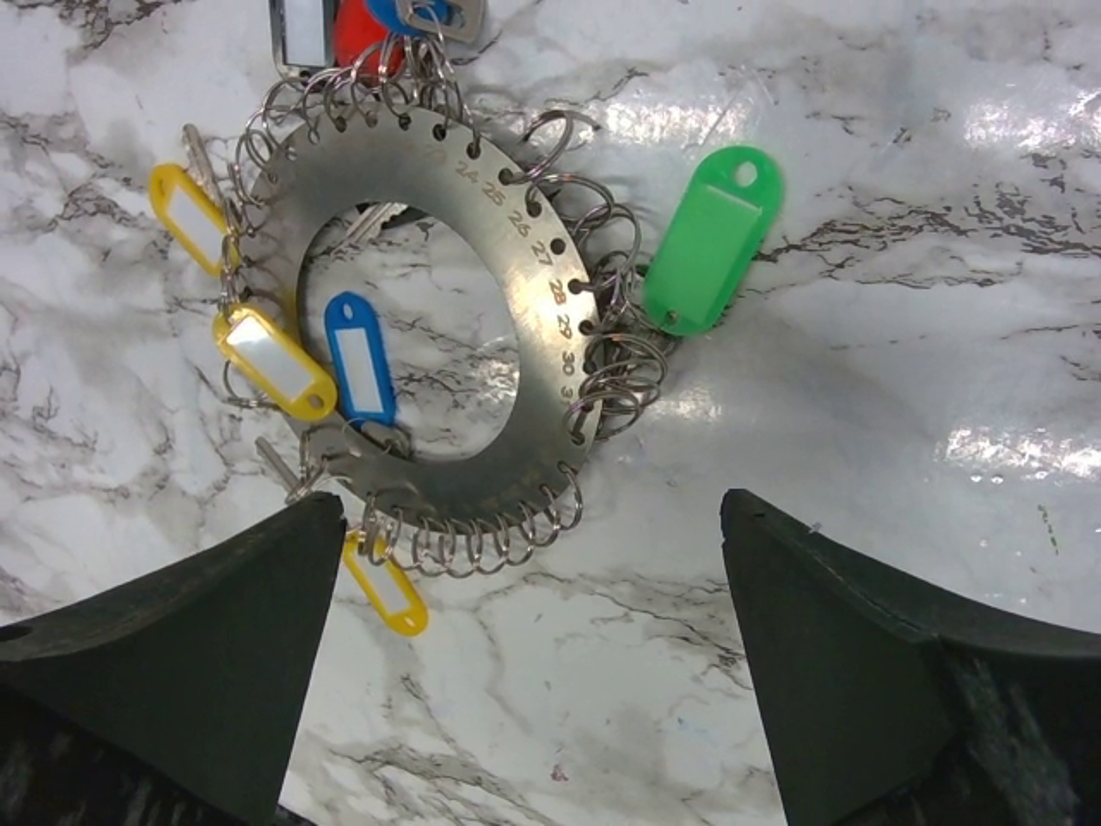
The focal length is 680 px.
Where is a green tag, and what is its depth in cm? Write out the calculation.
Location: (731, 198)
Opposite edges: (666, 332), (757, 150)
Size in the image = √((757 - 666)² + (332 - 150)²) = 203 px
Physical size ≈ 4.9 cm
Distance from the camera = focal length · physical size / size in the image = 680 · 4.9 / 203 = 16.4 cm
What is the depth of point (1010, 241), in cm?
14.6
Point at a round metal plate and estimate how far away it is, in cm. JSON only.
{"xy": [422, 167], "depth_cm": 18.7}
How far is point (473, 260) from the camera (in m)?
0.203
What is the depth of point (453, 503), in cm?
23.3
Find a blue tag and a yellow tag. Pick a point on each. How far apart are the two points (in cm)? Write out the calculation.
Blue tag: pixel (353, 331), depth ≈ 22.8 cm
Yellow tag: pixel (262, 351), depth ≈ 22.9 cm
Gap in the image plane ≈ 3.2 cm
Depth gap = 22.9 - 22.8 = 0.1 cm
Total distance = √(gap in the image plane² + depth gap²) = √(3.2² + 0.1²) = 3.2 cm
